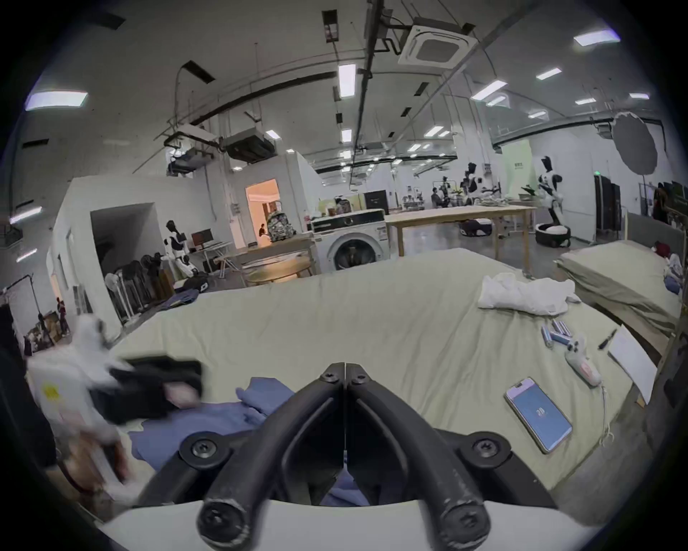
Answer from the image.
<question>Give the depth of the spot at pixel (293, 192) relative to the camera. (Unit: millimetres)</question>
<answer>That's 6075 millimeters.</answer>
<question>For this image, determine the depth of the spot at pixel (229, 194). (Unit: millimetres)</question>
<answer>Roughly 5596 millimeters from the viewpoint.</answer>
<question>I'd like the distance from the camera to the spot at pixel (197, 305). (Unit: millimetres)</question>
<answer>Close to 983 millimeters.</answer>
<question>The spot at pixel (253, 299) and the spot at pixel (197, 305): distance, in millimetres?</question>
<answer>approx 408 millimeters</answer>
<question>Camera-to-spot at pixel (405, 257) range, in millimetres?</question>
<answer>The spot at pixel (405, 257) sits about 1136 millimeters away.</answer>
<question>Can you tell how much farther the camera is from the spot at pixel (253, 299) than from the spot at pixel (489, 372), in millimetres?</question>
<answer>Approximately 638 millimeters.</answer>
<question>Can you measure the spot at pixel (201, 205) to the spot at pixel (489, 372), in millimetres?</question>
<answer>My estimate is 7171 millimeters.</answer>
